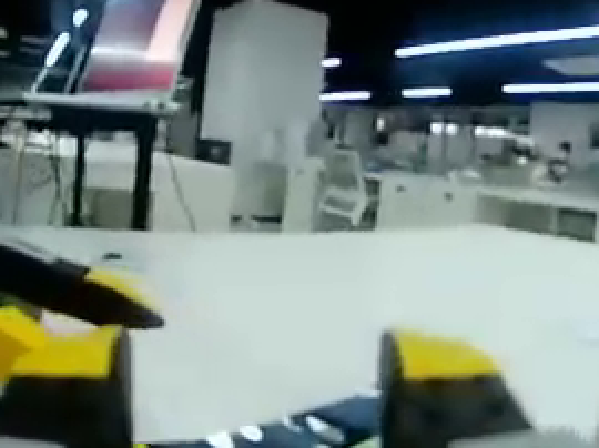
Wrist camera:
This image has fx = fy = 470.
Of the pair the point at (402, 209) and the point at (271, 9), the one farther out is the point at (271, 9).
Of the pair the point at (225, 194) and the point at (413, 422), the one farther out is the point at (225, 194).
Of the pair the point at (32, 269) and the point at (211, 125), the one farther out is the point at (211, 125).
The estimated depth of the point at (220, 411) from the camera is 0.23 m.
